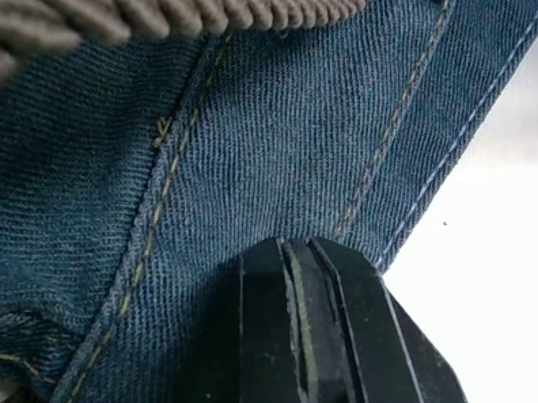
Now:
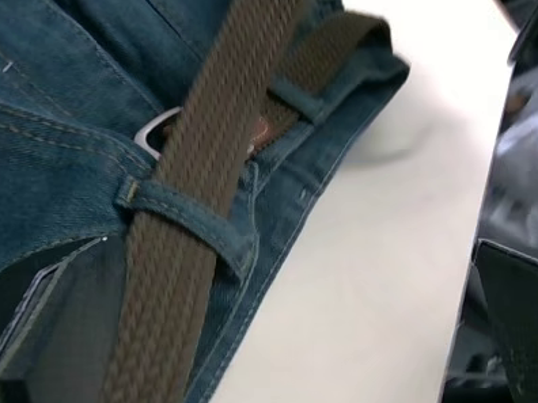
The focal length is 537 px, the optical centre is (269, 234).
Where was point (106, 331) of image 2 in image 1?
on the gripper
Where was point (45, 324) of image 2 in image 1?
on the gripper
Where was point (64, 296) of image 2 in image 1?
on the gripper
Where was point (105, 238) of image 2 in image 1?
on the gripper
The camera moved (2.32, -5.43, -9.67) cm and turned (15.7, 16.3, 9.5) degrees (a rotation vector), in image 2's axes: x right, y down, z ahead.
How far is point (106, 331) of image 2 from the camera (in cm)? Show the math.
Match in image 1: it moves with the camera, so can't triangulate
Depth: about 9.3 cm
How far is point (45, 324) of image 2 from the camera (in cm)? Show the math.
Match in image 1: it moves with the camera, so can't triangulate
Depth: about 6.5 cm
